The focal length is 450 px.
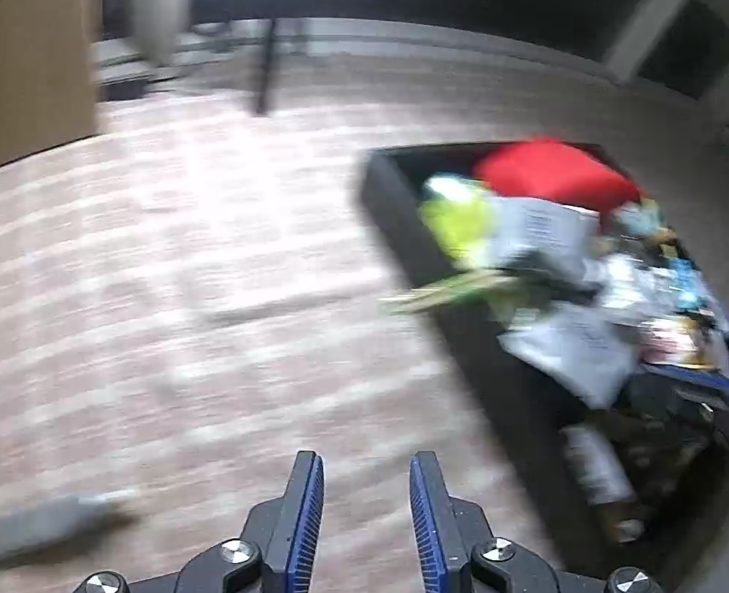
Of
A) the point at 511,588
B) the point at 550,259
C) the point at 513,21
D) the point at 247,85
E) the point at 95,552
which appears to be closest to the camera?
the point at 511,588

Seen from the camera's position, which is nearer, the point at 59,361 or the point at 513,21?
the point at 59,361

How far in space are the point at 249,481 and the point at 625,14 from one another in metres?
1.009

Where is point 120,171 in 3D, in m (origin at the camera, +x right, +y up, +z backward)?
(-0.198, 0.107, -0.321)

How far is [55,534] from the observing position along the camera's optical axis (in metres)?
0.175

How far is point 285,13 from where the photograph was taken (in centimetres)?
46.5

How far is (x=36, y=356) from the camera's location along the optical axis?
226mm

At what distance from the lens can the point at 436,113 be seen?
0.471 metres

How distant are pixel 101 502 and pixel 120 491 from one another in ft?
0.043

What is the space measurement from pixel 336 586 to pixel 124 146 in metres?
0.371

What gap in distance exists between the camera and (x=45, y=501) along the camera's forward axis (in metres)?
0.184

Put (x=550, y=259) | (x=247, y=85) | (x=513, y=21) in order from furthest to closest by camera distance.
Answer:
(x=513, y=21)
(x=247, y=85)
(x=550, y=259)

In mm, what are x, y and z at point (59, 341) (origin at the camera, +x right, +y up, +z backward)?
(-193, -23, -236)

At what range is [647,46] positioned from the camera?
2.299ft

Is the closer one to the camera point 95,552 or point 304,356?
point 95,552

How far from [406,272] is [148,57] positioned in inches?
14.99

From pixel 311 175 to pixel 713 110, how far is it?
1435 millimetres

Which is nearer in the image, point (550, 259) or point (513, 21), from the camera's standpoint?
point (550, 259)

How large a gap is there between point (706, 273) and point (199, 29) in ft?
2.311

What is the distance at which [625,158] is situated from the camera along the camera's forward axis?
0.577m

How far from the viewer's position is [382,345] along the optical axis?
0.957 feet

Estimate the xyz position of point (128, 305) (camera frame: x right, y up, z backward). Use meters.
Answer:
(-0.152, -0.003, -0.262)

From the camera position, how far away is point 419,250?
308 mm
